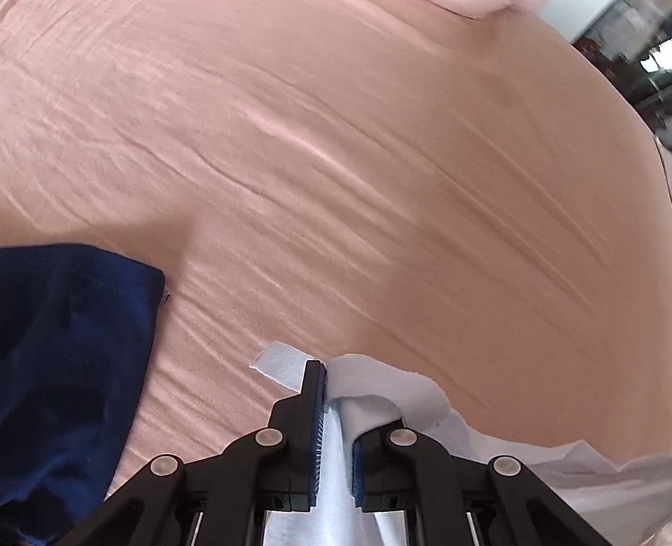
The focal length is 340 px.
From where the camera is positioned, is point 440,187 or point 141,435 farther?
point 440,187

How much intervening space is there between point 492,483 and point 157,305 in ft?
0.67

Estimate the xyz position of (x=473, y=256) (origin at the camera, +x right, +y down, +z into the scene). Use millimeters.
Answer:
(118, -15, 276)

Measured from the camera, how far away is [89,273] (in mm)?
176

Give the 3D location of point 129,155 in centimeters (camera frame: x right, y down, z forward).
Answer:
(-16.0, -9.2, 21.9)

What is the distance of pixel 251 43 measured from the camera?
0.929 ft

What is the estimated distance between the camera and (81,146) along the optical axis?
208 mm

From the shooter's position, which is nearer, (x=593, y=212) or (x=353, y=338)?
(x=353, y=338)

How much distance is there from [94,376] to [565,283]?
1.382ft

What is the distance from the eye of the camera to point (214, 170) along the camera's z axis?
235 mm

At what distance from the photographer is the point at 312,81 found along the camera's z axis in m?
0.28

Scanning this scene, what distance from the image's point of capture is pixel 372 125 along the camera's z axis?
287 millimetres

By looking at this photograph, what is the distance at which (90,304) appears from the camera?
17.2cm

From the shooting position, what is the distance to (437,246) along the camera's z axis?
0.27 meters

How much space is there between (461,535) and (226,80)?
0.33 m

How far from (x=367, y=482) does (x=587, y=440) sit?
352 mm
